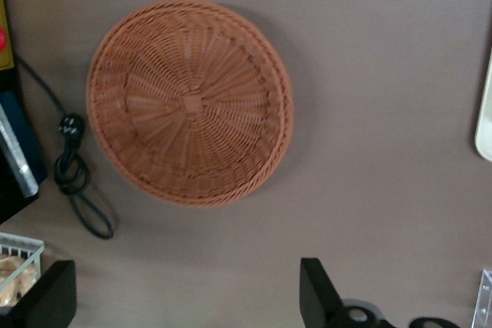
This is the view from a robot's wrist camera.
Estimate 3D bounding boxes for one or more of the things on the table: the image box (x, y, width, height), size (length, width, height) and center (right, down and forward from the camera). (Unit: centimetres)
- brown wicker basket: [87, 0, 206, 207], [28.2, 28.1, 5.6], [-7.8, -8.4, 54.8] cm

